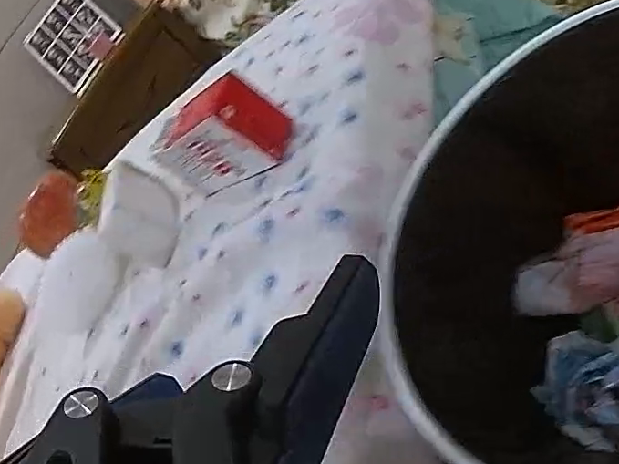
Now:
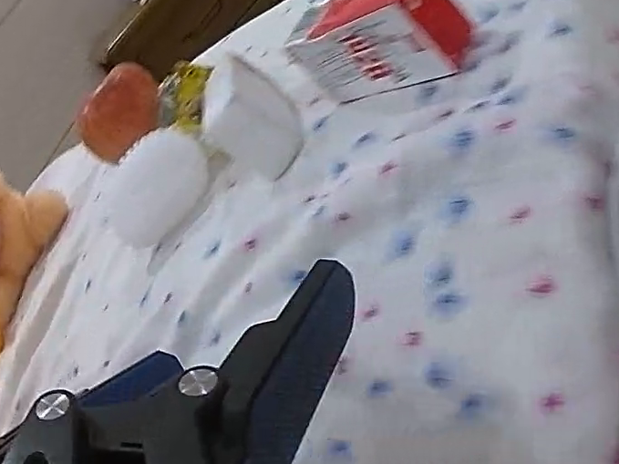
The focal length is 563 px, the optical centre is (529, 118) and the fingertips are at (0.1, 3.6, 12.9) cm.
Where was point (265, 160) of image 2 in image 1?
[149, 253]
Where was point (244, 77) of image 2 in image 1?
[131, 182]
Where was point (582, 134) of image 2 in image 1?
[351, 214]
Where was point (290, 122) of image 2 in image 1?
[168, 217]
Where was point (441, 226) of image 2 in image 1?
[259, 299]
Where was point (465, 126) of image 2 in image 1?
[269, 215]
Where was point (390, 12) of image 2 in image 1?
[211, 122]
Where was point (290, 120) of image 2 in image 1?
[169, 215]
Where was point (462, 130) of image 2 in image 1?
[267, 219]
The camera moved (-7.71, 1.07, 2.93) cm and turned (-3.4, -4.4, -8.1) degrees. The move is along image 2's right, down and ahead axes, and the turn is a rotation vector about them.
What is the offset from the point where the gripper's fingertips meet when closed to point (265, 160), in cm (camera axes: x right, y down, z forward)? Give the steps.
Same point in image 1: (149, 253)
Lens distortion: too large to triangulate
Depth by eye ≈ 26.3 cm
Right of the camera ≈ -13.4 cm
Down from the camera ≈ 2.2 cm
From the fingertips = (right, down, depth) - fingertips = (-13.4, 2.2, 26.3) - (0.1, 3.6, 12.9) = (-13.5, -1.4, 13.4) cm
Between the fingers? no
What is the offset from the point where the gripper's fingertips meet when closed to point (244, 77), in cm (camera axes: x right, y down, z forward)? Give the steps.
Same point in image 1: (131, 182)
Lens distortion: too large to triangulate
Depth by eye ≈ 27.4 cm
Right of the camera ≈ -15.3 cm
Down from the camera ≈ -2.2 cm
From the fingertips = (right, down, depth) - fingertips = (-15.3, -2.2, 27.4) - (0.1, 3.6, 12.9) = (-15.4, -5.8, 14.5) cm
Between the fingers? no
